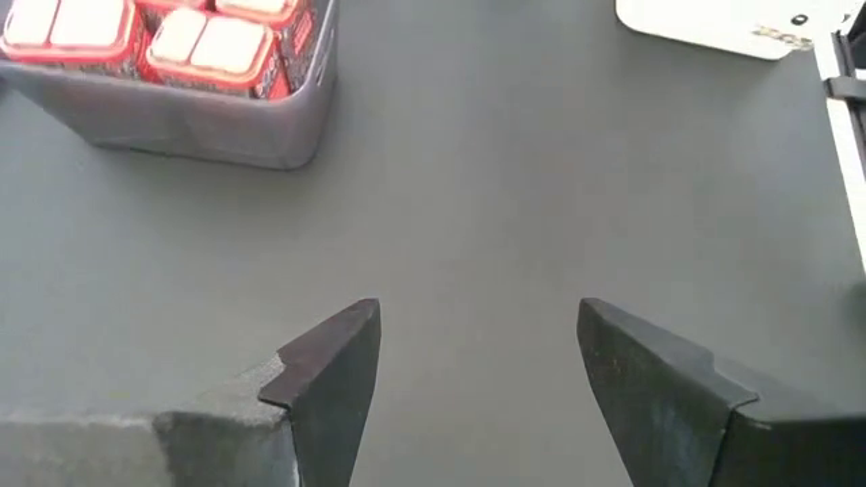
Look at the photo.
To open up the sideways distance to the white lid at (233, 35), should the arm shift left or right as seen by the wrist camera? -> Right
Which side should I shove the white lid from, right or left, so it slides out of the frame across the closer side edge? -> Right
